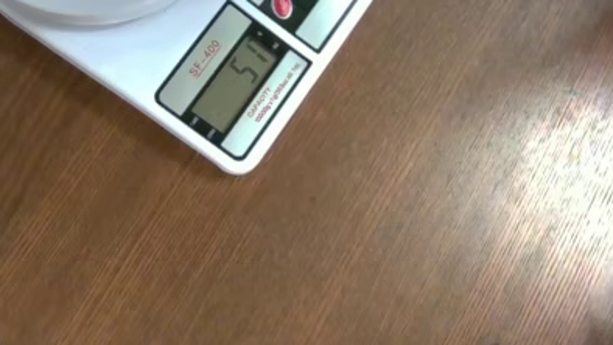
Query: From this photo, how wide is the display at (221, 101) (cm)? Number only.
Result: 2.0
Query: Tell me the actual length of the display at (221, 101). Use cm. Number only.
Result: 5.0
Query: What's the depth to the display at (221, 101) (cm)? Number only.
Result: 26.1
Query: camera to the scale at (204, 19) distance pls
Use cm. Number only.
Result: 26.3
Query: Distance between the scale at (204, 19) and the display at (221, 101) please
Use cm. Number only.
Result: 4.5
